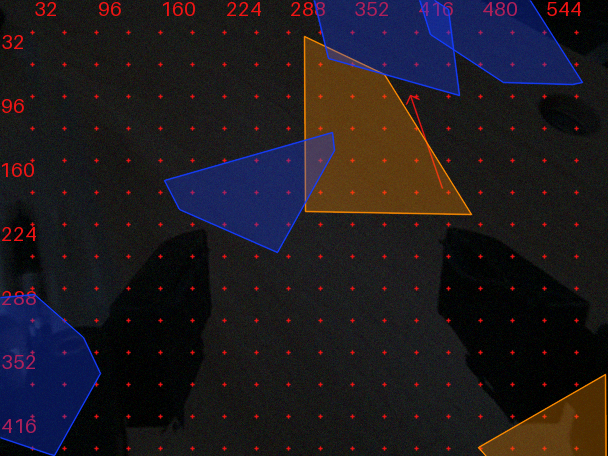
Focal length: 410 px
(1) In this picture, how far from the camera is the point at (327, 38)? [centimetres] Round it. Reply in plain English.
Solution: The point at (327, 38) sits about 37 cm away.
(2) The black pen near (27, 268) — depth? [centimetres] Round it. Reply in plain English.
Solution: I'd estimate 22 cm.
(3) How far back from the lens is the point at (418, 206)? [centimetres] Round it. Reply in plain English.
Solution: Approximately 28 cm.
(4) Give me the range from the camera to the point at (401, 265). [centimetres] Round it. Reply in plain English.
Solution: Looks like 26 cm.
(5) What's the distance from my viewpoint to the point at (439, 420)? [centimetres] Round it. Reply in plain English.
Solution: About 21 cm.
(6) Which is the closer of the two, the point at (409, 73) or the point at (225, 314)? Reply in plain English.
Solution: The point at (225, 314) is closer.
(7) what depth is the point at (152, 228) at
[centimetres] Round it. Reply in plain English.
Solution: Somewhere near 25 cm.
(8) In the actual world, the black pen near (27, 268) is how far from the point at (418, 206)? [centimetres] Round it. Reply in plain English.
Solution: Roughly 24 cm in a straight line.
